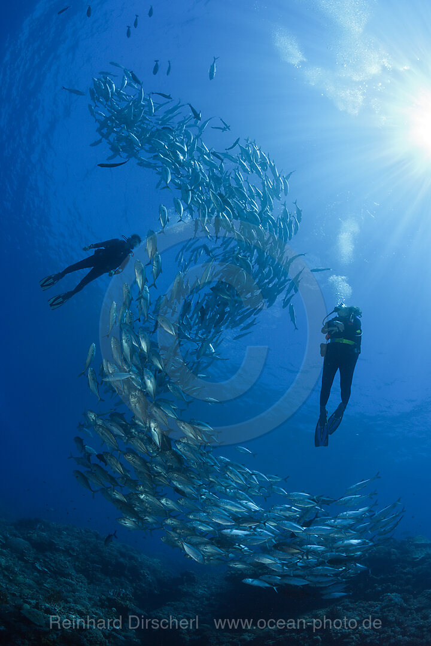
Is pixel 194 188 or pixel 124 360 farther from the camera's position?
pixel 194 188

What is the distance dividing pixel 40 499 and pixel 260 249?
167 feet

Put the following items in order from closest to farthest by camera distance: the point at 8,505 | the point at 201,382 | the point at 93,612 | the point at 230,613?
the point at 93,612 < the point at 230,613 < the point at 201,382 < the point at 8,505

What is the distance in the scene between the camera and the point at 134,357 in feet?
20.2

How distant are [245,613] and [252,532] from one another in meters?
3.42

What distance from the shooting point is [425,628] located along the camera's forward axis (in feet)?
16.1

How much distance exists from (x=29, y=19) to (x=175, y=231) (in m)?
11.2

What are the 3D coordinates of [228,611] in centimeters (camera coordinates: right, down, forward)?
(32, 715, 767)

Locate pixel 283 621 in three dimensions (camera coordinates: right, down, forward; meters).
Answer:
(1.39, 6.11, 6.33)

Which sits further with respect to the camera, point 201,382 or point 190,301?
point 201,382

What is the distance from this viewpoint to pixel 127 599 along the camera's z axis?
7984 mm

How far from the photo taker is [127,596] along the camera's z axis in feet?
26.6

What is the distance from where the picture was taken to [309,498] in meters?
6.62

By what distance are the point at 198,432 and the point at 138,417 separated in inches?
52.1

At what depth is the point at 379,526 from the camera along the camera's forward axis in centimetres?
666

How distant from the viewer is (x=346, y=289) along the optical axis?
19391mm

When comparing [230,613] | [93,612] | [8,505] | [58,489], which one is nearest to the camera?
[93,612]

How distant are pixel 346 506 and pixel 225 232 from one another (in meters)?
7.26

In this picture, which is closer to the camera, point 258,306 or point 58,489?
point 258,306

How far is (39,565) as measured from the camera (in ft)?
27.0

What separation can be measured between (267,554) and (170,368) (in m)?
4.68

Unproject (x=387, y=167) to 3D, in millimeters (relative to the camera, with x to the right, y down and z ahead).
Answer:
(8807, -7977, 15906)

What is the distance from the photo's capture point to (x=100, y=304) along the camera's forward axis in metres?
26.7
